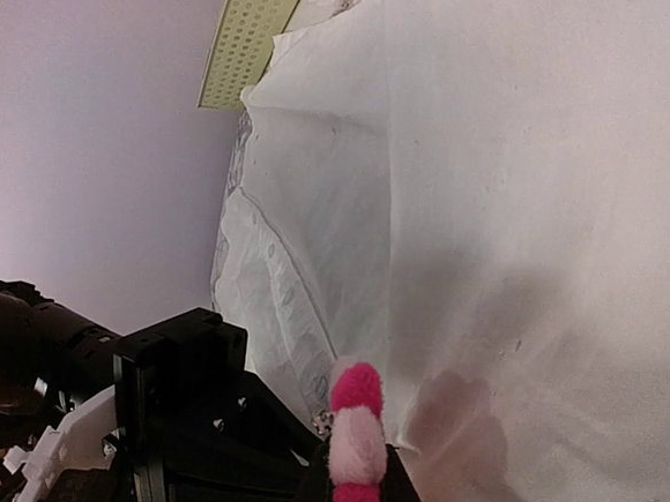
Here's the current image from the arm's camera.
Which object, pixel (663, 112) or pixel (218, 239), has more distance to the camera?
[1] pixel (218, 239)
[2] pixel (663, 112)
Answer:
1
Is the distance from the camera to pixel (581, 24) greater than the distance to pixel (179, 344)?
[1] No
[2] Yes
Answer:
1
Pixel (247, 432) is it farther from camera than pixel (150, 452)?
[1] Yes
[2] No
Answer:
1
